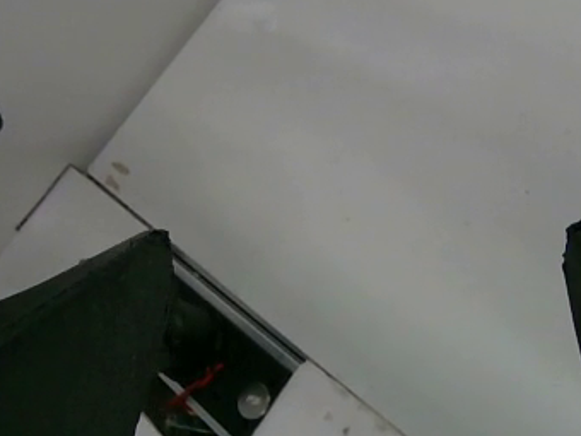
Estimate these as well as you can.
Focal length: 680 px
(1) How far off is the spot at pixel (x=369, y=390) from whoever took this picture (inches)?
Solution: 21.7 in
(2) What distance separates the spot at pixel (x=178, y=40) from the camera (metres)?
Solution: 0.822 m
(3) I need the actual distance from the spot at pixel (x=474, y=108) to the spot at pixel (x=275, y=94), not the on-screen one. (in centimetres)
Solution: 22.1 cm
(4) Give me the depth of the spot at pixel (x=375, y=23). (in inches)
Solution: 27.1 in
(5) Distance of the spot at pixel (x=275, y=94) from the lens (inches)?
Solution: 28.2 in
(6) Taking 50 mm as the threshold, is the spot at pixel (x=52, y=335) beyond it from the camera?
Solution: yes
